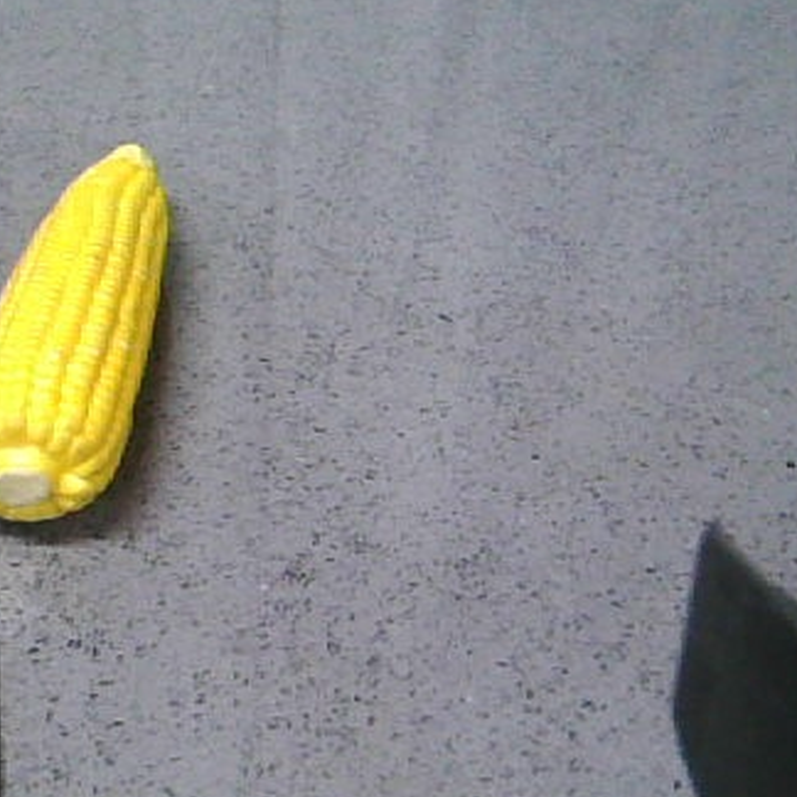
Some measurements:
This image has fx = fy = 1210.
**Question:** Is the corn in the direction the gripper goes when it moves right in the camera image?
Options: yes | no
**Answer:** no

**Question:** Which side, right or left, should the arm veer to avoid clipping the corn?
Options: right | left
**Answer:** right

